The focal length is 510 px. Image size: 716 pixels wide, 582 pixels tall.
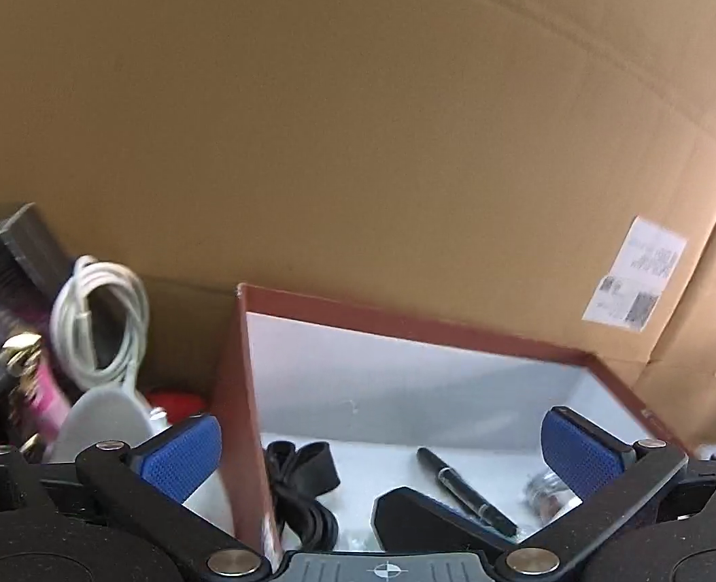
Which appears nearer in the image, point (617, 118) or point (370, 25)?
point (370, 25)

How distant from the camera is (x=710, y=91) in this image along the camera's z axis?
0.304m

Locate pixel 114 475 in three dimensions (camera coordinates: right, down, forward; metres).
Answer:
(-0.046, 0.034, 0.083)

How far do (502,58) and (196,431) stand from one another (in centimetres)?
26.2

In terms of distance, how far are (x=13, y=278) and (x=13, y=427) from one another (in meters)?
0.086

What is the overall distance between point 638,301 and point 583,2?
0.804 feet

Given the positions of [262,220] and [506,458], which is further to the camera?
[506,458]

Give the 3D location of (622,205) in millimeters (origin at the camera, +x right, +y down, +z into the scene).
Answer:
(193, -63, 333)

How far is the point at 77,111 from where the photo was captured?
0.783 feet

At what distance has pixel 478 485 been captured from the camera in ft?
1.181

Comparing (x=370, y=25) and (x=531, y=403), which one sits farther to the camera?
(x=531, y=403)

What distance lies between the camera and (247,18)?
237 millimetres

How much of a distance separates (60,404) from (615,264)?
1.249 ft

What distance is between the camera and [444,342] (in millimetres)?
346

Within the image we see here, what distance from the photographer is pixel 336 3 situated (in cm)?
24.1

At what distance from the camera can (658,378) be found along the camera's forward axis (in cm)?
43.5

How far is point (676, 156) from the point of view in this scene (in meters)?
0.323

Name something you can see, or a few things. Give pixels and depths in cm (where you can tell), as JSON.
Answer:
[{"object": "small jar", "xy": [551, 495], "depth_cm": 32.9}, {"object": "black case", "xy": [24, 247], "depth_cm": 23.0}, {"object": "black pen", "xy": [466, 492], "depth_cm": 33.1}, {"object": "large cardboard box", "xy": [296, 104], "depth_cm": 26.3}, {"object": "bundled black strap", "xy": [306, 485]}, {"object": "white coiled cable", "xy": [102, 322]}]
